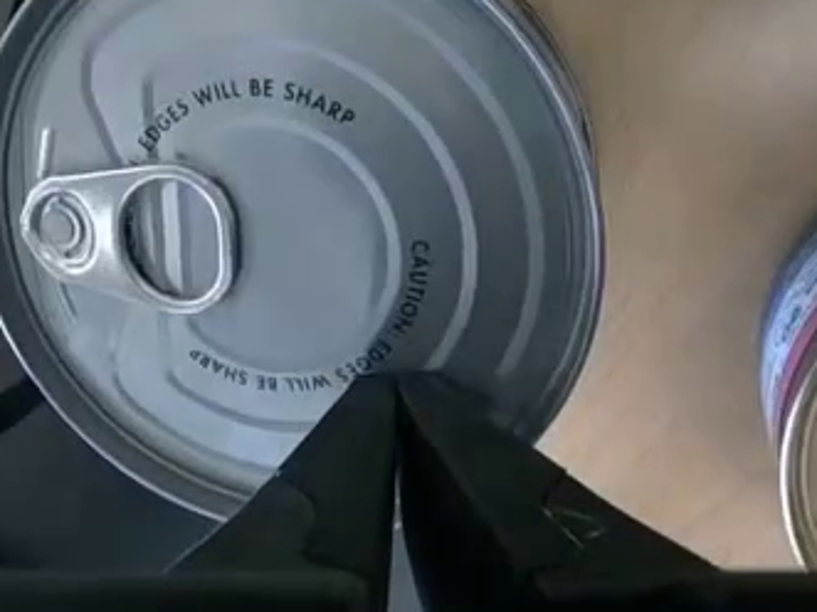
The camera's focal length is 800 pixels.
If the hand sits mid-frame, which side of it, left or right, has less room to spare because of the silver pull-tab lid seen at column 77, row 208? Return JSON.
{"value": "left"}
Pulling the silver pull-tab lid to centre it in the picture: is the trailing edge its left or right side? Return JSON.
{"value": "left"}
